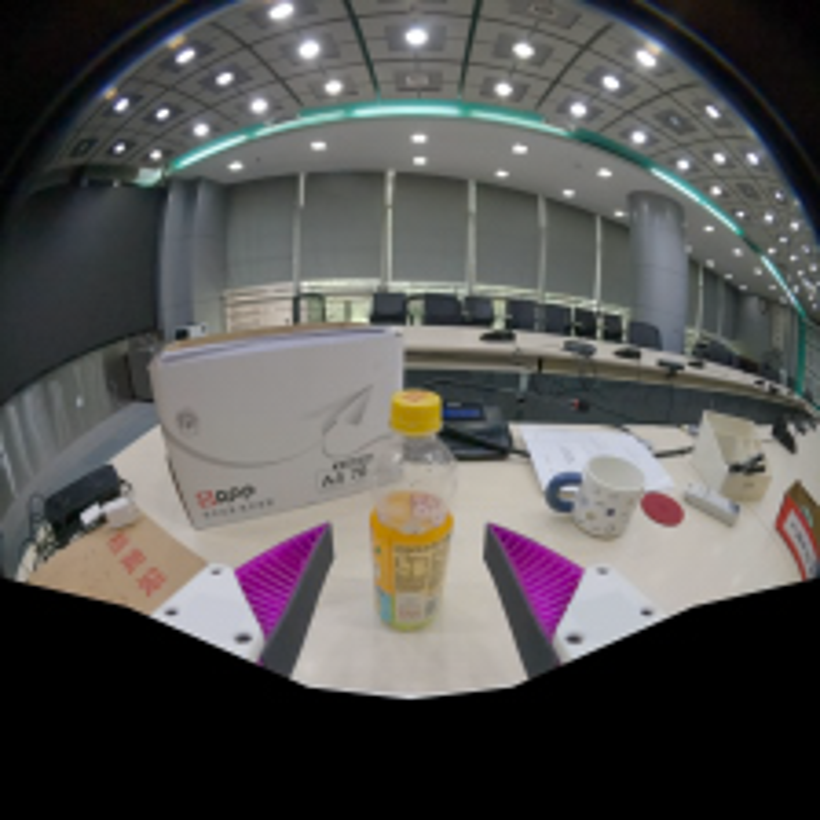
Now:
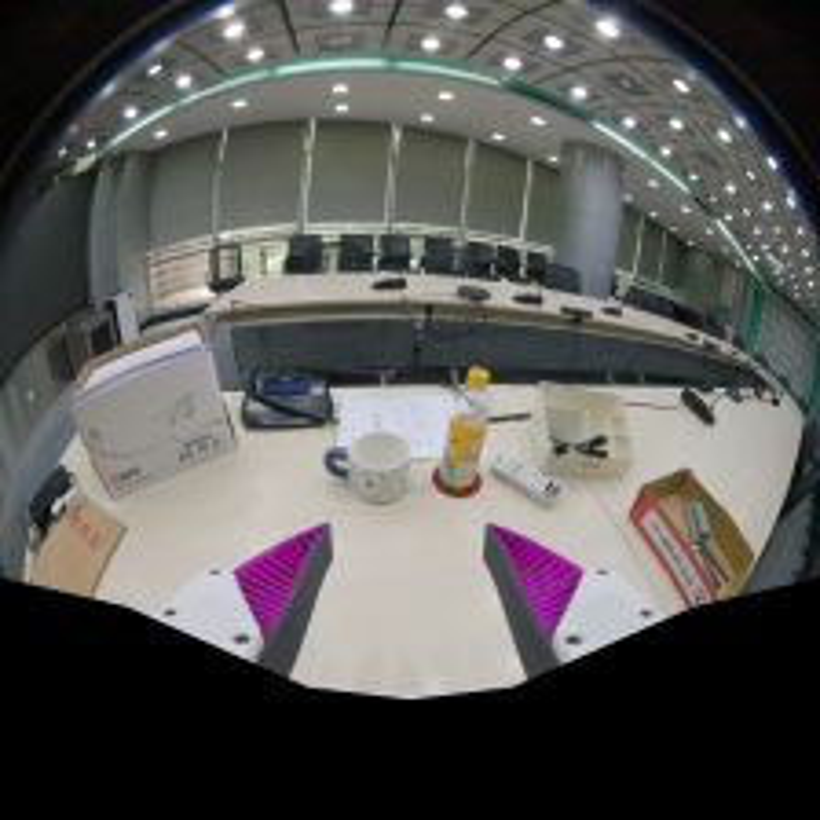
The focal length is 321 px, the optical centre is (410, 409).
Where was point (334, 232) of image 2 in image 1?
[418, 290]
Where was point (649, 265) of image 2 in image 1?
[710, 318]
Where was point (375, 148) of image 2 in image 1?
[453, 205]
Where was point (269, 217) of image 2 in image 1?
[352, 271]
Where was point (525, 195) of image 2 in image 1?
[596, 255]
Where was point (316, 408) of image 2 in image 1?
[498, 438]
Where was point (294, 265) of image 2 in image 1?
[380, 320]
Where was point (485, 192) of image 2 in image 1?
[560, 252]
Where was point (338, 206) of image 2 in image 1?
[421, 265]
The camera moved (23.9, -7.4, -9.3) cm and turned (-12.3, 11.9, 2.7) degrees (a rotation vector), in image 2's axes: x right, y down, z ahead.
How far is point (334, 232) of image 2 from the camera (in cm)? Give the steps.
Match in image 1: (418, 290)
Lens distortion: too large to triangulate
Depth by eye ≈ 435.9 cm
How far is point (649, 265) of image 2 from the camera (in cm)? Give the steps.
Match in image 1: (710, 318)
Lens distortion: too large to triangulate
Depth by eye ≈ 656.0 cm
